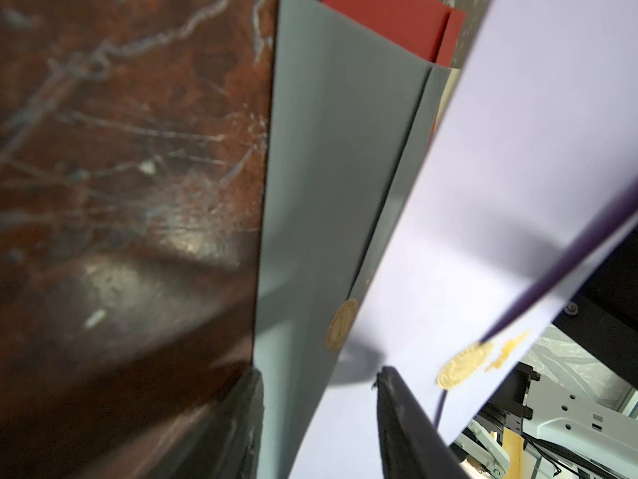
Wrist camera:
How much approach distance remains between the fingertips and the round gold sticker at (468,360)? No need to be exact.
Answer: 0.02 metres.
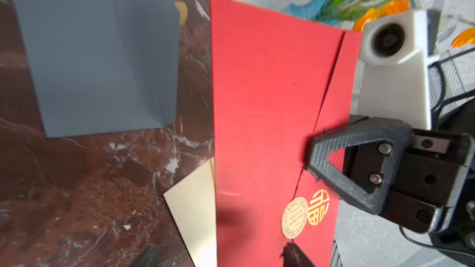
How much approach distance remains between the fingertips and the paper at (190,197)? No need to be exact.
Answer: 0.13 metres.
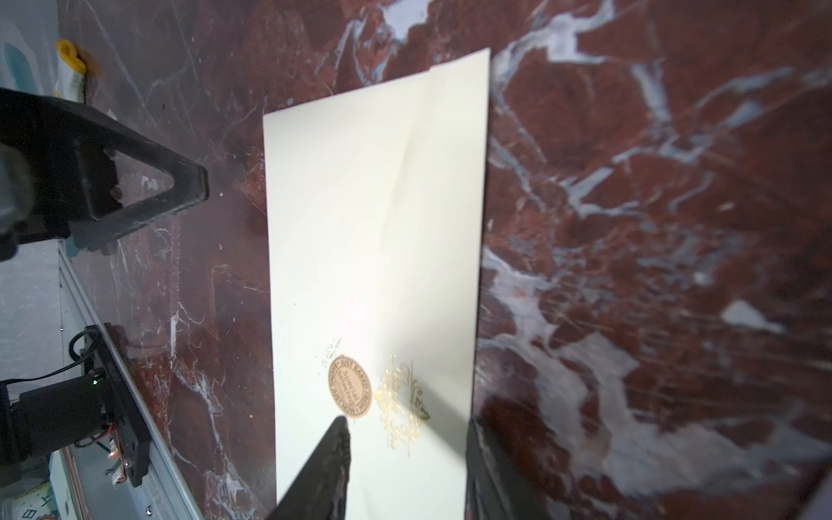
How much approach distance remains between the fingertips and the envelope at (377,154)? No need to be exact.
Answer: 0.05 metres.
